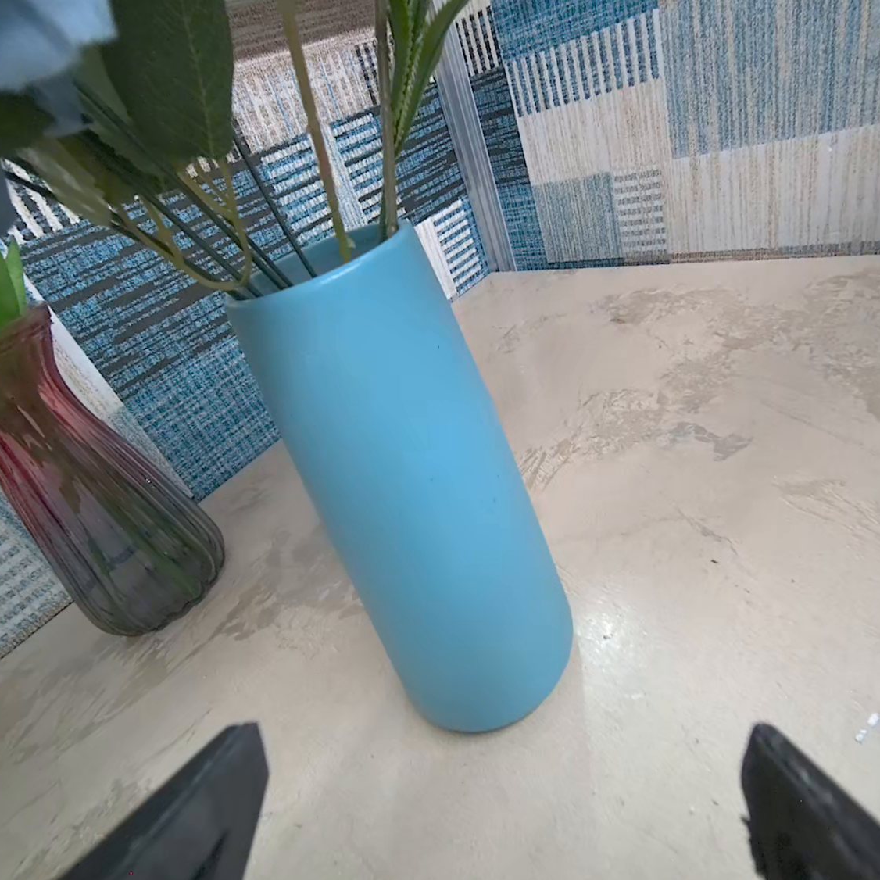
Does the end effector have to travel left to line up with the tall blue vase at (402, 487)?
yes
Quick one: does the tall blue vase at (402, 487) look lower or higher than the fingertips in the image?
Higher.
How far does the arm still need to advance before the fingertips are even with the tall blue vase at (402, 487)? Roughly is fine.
Roughly 10 centimeters.
